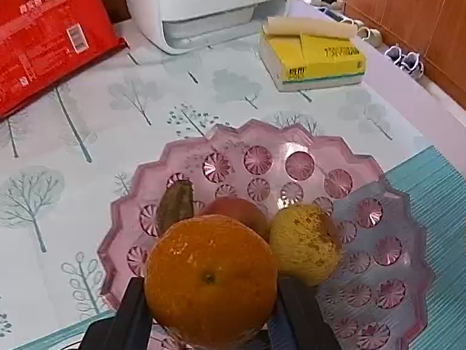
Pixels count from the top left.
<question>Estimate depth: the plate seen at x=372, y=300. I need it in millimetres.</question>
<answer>300 mm from the camera.</answer>
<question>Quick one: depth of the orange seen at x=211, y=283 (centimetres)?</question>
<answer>Its depth is about 10.1 cm.</answer>
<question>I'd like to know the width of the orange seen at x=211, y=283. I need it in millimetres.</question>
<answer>39 mm or so.</answer>
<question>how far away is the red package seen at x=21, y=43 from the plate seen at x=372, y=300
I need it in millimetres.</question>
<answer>It comes to 522 mm.</answer>
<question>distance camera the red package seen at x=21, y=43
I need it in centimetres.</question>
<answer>It's 45.5 cm away.</answer>
